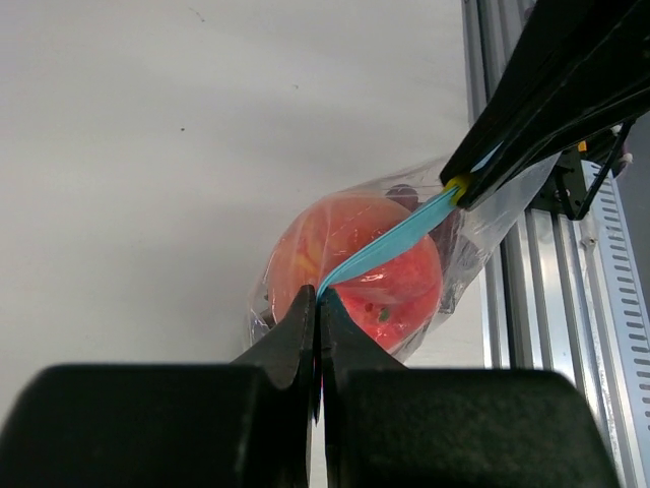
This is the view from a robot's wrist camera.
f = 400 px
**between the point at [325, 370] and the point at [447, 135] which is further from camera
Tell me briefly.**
The point at [447, 135] is more distant.

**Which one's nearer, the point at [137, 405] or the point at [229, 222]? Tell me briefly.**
The point at [137, 405] is nearer the lens.

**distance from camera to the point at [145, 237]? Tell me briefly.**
Estimated at 30.7 centimetres.

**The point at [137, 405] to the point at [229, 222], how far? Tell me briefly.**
Around 30.3 centimetres.

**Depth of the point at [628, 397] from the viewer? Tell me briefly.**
Depth: 33.7 centimetres.

